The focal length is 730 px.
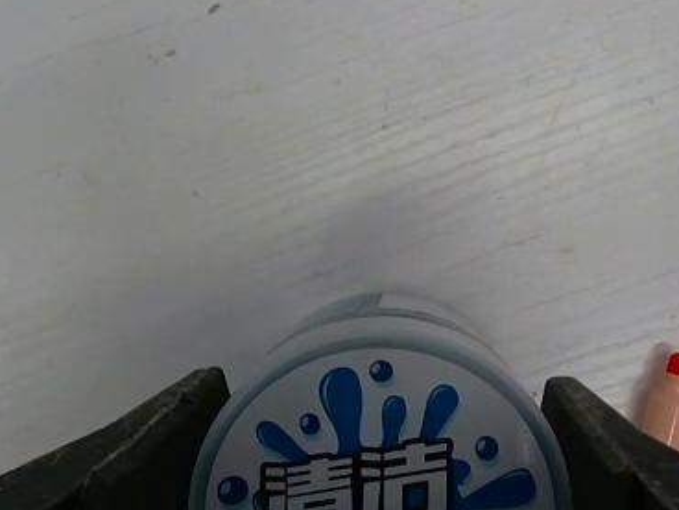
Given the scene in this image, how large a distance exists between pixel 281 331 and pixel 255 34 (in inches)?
2.89

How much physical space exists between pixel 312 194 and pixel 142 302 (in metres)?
0.051

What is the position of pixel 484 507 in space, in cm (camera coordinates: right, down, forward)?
(2.3, 4.0, 11.0)

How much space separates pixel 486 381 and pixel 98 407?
118 mm

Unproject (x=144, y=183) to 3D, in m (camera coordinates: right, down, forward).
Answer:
(-0.048, -0.017, 0.187)

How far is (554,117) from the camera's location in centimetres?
17.8

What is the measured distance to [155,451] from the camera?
107 millimetres

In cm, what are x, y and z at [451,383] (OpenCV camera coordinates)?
(1.7, 2.0, 11.1)

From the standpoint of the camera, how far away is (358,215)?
0.183 m

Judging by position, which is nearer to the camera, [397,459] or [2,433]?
[397,459]

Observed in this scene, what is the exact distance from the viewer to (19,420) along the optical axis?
0.631 ft

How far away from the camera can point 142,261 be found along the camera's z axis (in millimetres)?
188

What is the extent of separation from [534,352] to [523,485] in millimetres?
74

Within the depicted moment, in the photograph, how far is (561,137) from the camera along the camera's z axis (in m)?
0.179

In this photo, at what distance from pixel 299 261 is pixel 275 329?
0.018 m

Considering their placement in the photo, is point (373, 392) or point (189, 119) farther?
point (189, 119)

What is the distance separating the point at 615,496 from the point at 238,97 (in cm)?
13.3

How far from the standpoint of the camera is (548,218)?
0.589 ft

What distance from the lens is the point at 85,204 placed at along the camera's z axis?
0.189 m

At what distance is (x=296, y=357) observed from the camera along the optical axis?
0.113 m

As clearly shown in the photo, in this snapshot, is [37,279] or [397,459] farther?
[37,279]
